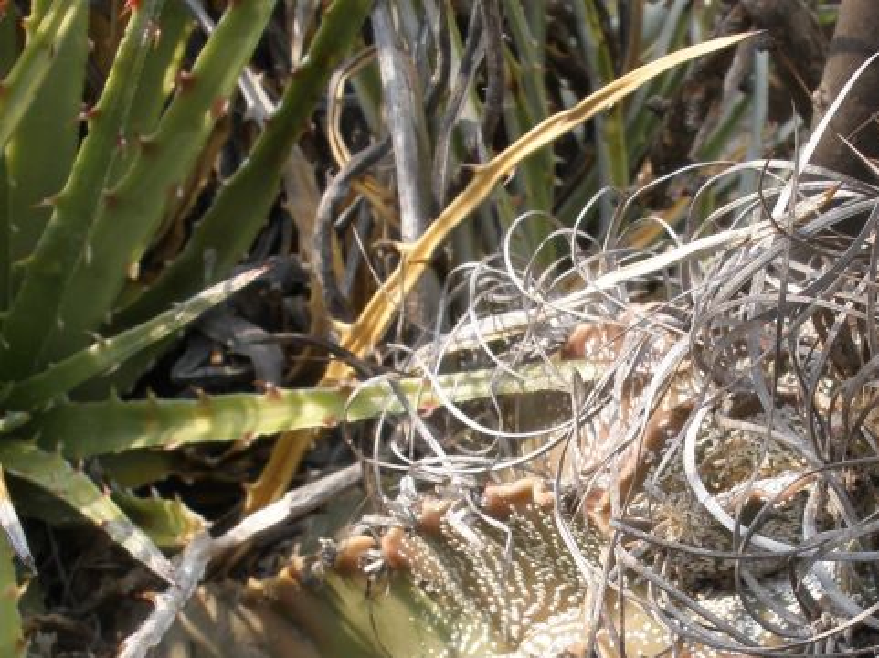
Prompt: Find the distance between the tangled spine mass and the camera.
Options: 54.7cm | 76.9cm
Response: 54.7cm

Prompt: Can you tell how far the dried yellow grass blade at (439, 234) is from the camera?
Options: 118.2cm | 63.7cm
Response: 63.7cm

